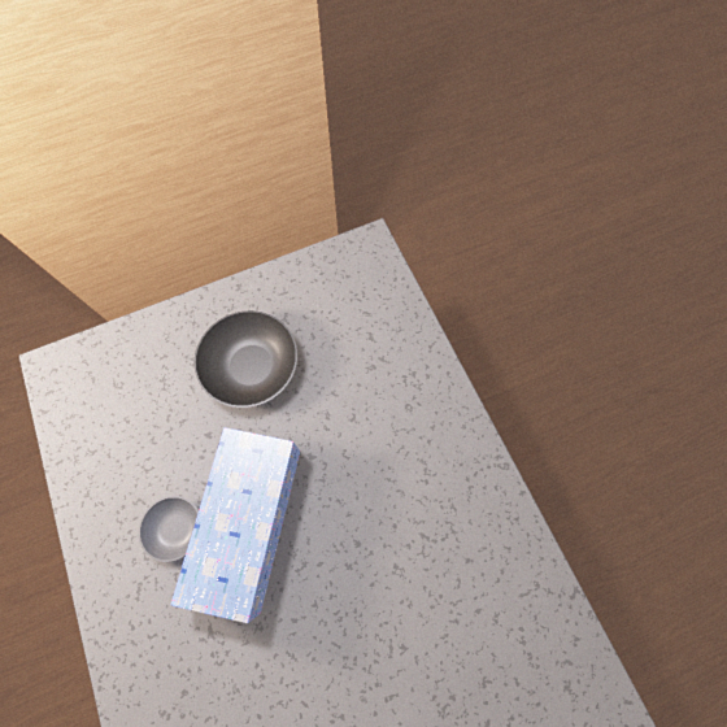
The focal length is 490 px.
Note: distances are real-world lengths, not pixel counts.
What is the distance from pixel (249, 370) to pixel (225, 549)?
30.5 centimeters
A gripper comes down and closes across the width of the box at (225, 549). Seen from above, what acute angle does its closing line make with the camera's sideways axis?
12 degrees
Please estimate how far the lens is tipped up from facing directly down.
19 degrees
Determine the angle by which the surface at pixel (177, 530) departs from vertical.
90 degrees
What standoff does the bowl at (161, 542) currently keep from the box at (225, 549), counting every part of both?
0.8 centimeters
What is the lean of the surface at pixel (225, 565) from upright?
90 degrees
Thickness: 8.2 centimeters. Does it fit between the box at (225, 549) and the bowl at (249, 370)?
no
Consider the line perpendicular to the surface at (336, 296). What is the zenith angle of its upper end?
0 degrees
